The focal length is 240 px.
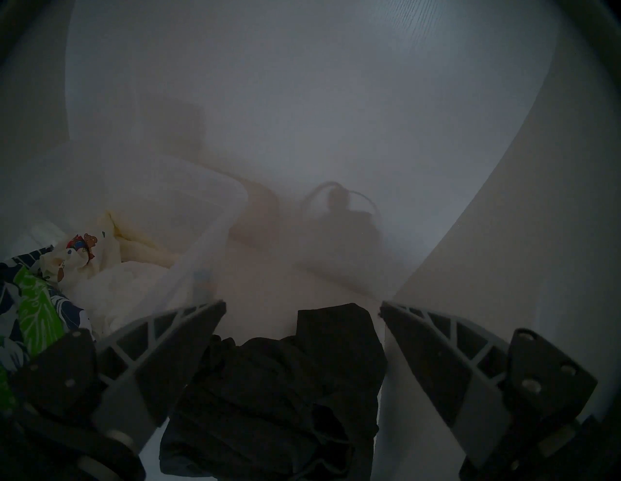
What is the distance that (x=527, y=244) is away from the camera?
216mm

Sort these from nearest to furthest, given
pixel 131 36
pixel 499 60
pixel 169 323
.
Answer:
pixel 169 323 < pixel 499 60 < pixel 131 36

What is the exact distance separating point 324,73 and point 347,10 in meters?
0.089

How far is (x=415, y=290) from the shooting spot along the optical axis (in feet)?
1.409

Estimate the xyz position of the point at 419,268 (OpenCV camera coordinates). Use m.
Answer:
(0.219, 0.062, 0.448)

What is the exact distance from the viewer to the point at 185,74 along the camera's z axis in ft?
1.189

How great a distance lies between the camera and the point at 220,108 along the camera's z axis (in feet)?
1.263

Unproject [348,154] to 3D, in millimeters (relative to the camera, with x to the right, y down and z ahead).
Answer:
(67, -132, 373)

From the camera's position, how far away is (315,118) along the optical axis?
355mm

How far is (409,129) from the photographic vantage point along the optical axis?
326mm

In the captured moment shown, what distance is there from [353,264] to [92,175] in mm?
529

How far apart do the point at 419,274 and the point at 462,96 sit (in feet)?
1.001

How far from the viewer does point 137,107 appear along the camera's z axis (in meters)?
0.420

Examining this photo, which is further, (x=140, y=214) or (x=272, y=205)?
(x=272, y=205)

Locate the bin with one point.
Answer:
[215, 214]

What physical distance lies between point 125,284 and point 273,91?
34.5 centimetres

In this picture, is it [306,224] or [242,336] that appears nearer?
[242,336]

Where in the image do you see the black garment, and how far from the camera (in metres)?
(278, 386), 0.243 metres

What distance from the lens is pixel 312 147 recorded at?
382 mm
